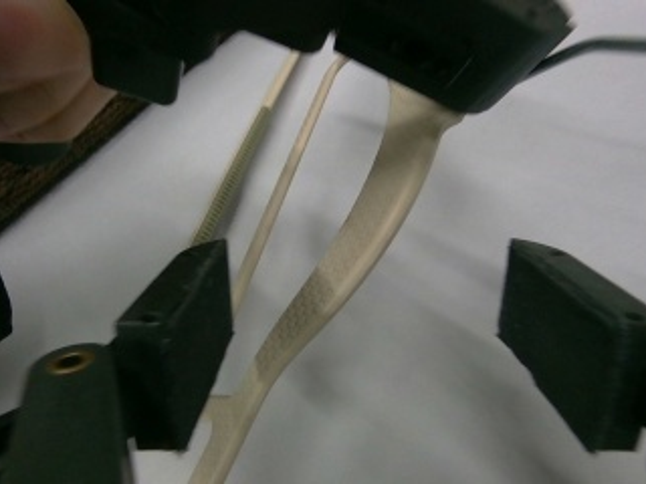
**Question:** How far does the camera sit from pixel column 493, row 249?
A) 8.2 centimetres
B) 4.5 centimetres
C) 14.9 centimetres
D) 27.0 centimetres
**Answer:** C

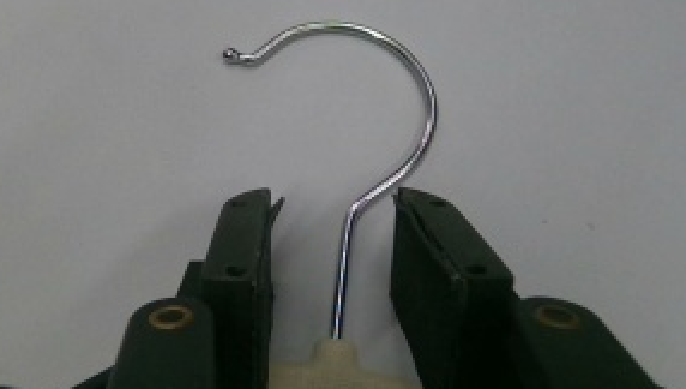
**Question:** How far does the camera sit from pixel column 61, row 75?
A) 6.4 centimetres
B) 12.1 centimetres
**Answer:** B

